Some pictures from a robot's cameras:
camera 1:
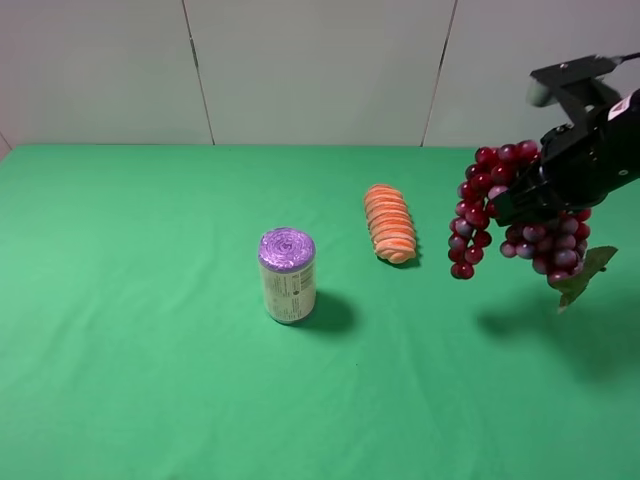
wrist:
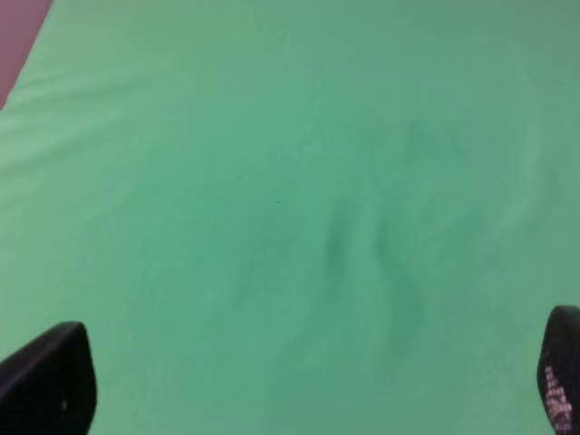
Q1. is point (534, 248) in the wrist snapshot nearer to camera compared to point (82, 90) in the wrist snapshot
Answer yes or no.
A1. Yes.

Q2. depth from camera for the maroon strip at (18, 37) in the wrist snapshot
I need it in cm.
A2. 48.4 cm.

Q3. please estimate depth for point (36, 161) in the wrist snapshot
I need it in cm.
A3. 41.6 cm.

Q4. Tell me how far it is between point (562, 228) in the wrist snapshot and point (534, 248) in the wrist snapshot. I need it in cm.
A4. 2.9 cm.

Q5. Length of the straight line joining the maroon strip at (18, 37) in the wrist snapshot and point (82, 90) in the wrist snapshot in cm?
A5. 9.0 cm.

